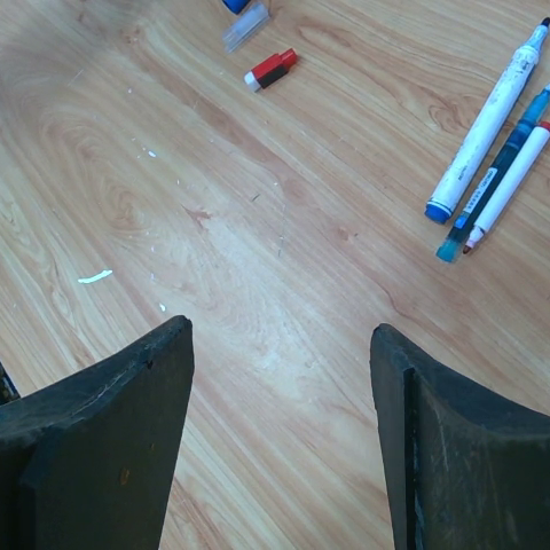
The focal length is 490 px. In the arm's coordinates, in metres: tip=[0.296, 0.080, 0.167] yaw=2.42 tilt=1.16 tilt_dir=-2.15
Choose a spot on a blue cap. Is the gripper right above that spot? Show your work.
Blue cap: at (438, 214)
Spot straight below the gripper: (375, 366)
Gap right in the image: about 0.044 m
Gap up in the image: about 0.084 m
Image right, in the arm's axes = (cos(yaw), sin(yaw)) = (cos(2.42), sin(2.42)) = (-0.751, 0.661)
Image up, in the arm's axes = (-sin(yaw), cos(yaw)) = (-0.661, -0.751)
Move = gap right * image right + gap up * image up = 0.044 * (-0.751, 0.661) + 0.084 * (-0.661, -0.751) = (-0.089, -0.034) m
Goal = tip + move = (0.296, 0.080) + (-0.089, -0.034) = (0.207, 0.046) m
Length of the move = sqrt((-0.089)^2 + (-0.034)^2) = 0.095 m
Lined up (within 0.02 m)? 0.095 >= 0.02, so no
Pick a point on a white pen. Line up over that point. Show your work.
White pen: at (539, 136)
Spot straight below the gripper: (375, 366)
Gap right in the image: about 0.102 m
Gap up in the image: about 0.123 m
Image right, in the arm's axes = (cos(yaw), sin(yaw)) = (cos(2.42), sin(2.42)) = (-0.751, 0.661)
Image up, in the arm's axes = (-sin(yaw), cos(yaw)) = (-0.661, -0.751)
Move = gap right * image right + gap up * image up = 0.102 * (-0.751, 0.661) + 0.123 * (-0.661, -0.751) = (-0.158, -0.025) m
Goal = tip + move = (0.296, 0.080) + (-0.158, -0.025) = (0.138, 0.055) m
Length of the move = sqrt((-0.158)^2 + (-0.025)^2) = 0.160 m
Lined up to begin with (within 0.02 m)? 0.160 >= 0.02, so no
